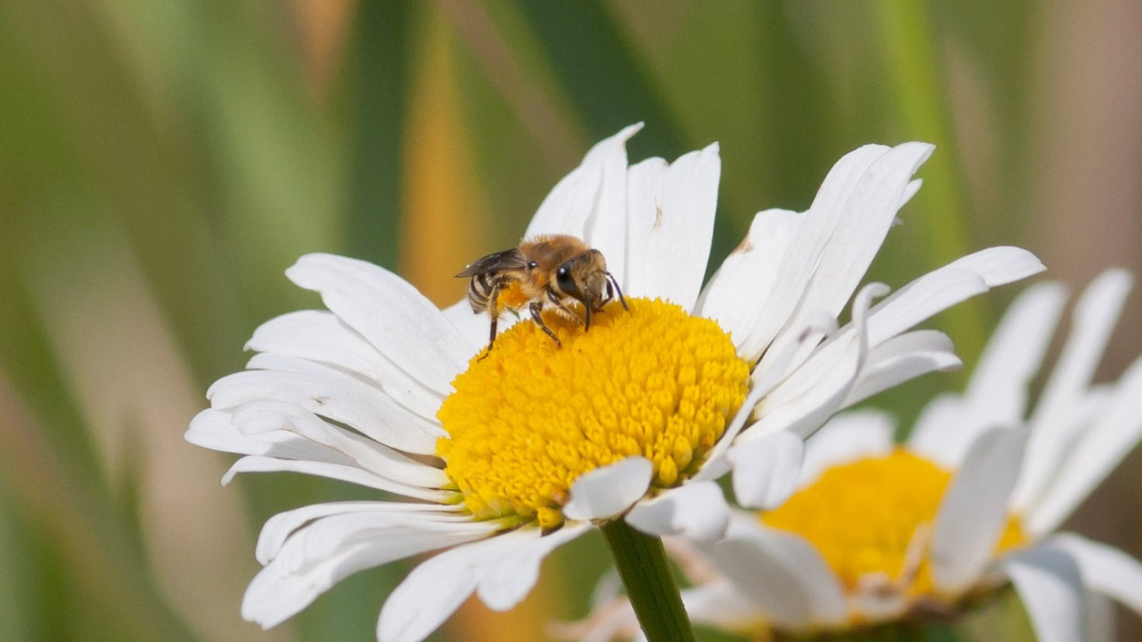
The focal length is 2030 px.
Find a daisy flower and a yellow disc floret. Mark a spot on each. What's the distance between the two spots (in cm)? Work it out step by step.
Daisy flower: at (582, 392), depth ≈ 10.0 cm
Yellow disc floret: at (586, 404), depth ≈ 9.9 cm
Offset across the image ≈ 0.1 cm
Depth offset = 10.0 - 9.9 = 0.1 cm
Distance = √(offset across the image² + depth offset²) = √(0.1² + 0.1²) = 0.1 cm
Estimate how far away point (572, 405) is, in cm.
9.9
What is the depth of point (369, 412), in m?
0.106
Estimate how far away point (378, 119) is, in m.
0.115
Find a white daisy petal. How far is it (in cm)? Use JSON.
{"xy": [335, 561], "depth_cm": 9.0}
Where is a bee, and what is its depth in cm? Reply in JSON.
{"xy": [543, 281], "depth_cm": 10.7}
